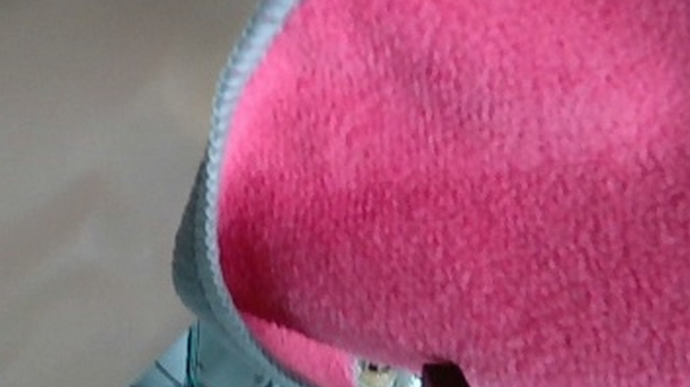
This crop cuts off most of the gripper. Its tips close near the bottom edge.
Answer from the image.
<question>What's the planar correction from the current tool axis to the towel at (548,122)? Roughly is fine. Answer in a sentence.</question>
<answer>Move 7 cm to the right and 6 cm up to align with the towel at (548,122).</answer>
